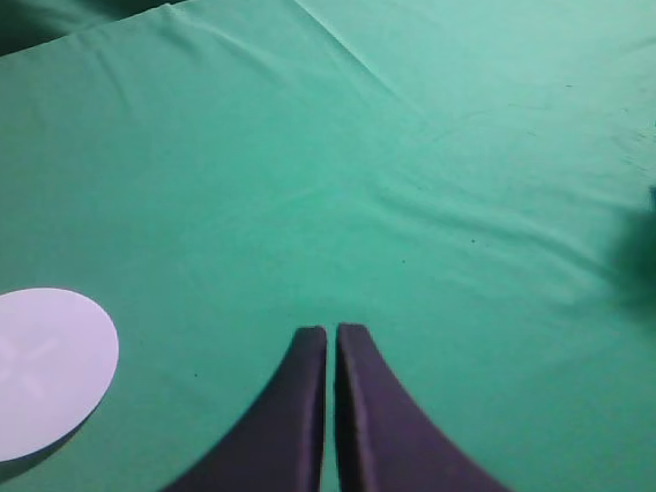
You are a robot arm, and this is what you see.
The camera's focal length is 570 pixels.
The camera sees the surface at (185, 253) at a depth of 41.5 centimetres.
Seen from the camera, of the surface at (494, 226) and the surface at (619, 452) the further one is the surface at (494, 226).
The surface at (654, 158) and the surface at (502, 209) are 13.0 centimetres apart.
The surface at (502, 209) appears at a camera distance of 41.9 centimetres.
